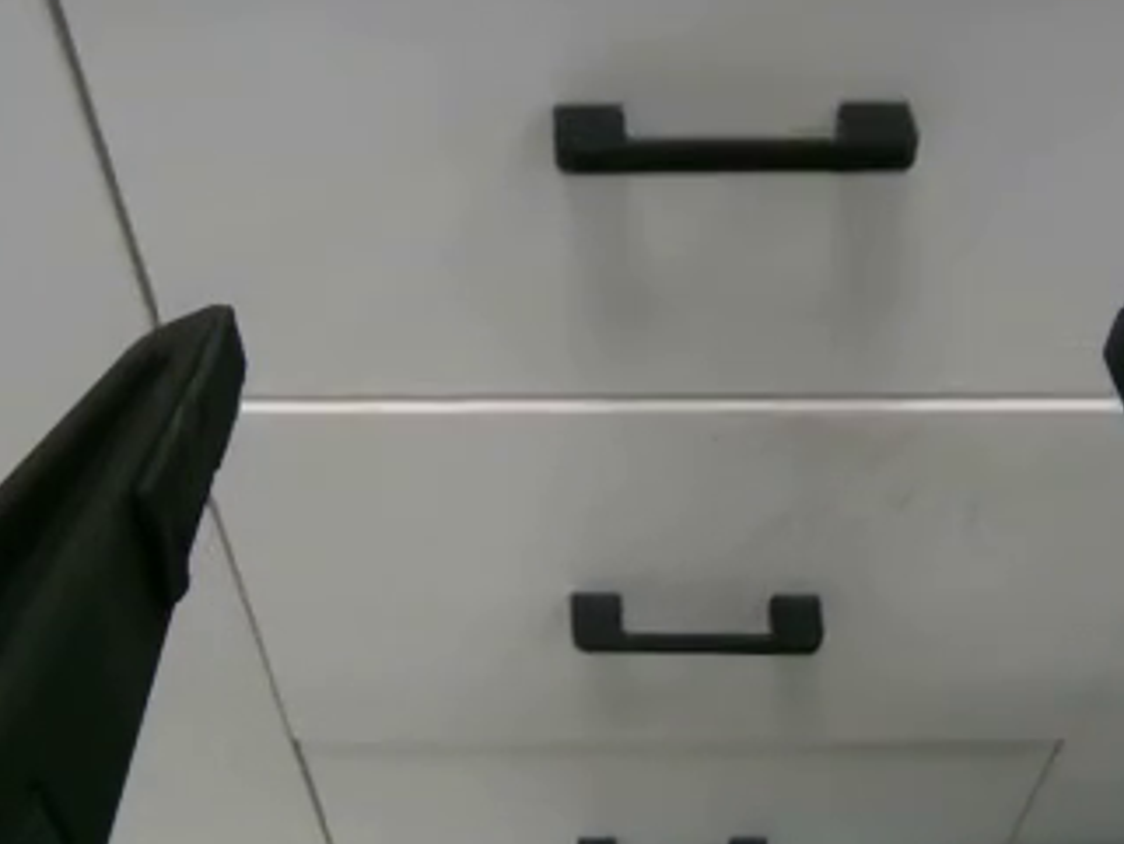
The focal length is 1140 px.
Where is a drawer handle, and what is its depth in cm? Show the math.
Position in the image: (873, 127)
Edges: (554, 140), (915, 136)
Size in pixels = sqrt((915 - 554)^2 + (140 - 136)^2) = 361 px
Actual size ≈ 9.2 cm
Depth = focal length * actual size / size in pixels = 1140 * 9.2 / 361 = 29.1 cm
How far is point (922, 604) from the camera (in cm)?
43.0
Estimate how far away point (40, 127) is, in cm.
29.7
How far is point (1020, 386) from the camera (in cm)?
36.0
